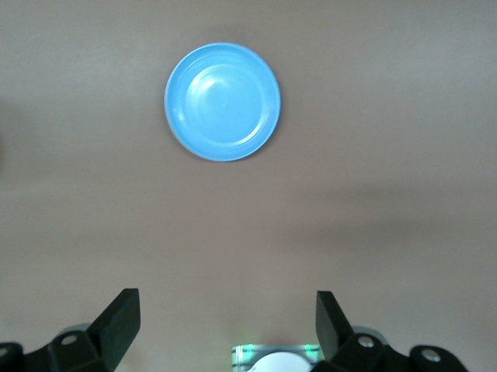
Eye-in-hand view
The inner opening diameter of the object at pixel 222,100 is 7.2 inches.
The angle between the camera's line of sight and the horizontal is 78°.
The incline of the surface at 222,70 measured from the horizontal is 2°.
